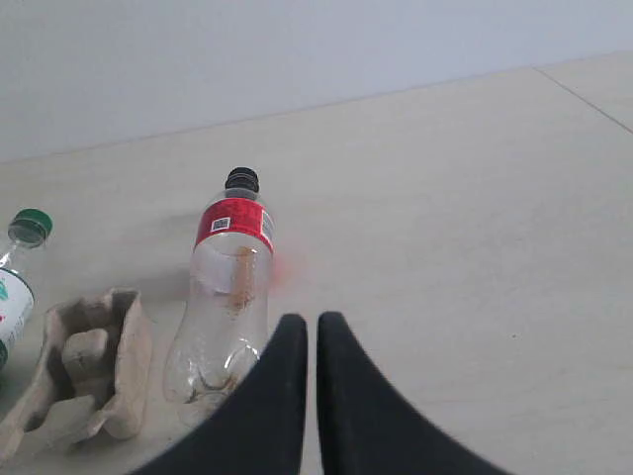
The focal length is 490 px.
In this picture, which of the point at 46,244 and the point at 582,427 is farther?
the point at 46,244

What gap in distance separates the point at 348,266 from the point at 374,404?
1.043 ft

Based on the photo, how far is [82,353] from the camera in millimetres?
295

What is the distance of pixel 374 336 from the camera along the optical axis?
335mm

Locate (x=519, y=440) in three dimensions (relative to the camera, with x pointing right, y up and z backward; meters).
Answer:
(0.110, -0.120, -0.265)

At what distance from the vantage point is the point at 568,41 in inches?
25.71

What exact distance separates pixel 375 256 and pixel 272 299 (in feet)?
0.298

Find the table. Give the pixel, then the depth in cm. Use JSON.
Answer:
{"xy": [588, 99], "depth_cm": 56.9}

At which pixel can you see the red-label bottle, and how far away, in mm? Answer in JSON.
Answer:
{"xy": [226, 287], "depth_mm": 365}

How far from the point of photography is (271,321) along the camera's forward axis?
360 mm

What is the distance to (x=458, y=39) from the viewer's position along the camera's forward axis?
0.633 meters

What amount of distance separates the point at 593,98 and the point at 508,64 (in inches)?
5.25

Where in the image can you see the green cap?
(30, 226)

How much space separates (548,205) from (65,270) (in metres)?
0.430

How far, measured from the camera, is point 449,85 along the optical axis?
0.656 m

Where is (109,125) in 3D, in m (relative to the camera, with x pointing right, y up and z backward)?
(-0.270, 0.121, -0.644)

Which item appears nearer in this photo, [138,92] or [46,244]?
[46,244]

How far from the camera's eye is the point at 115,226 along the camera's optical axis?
0.494 meters

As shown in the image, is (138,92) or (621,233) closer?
(621,233)

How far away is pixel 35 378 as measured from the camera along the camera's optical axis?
11.41 inches
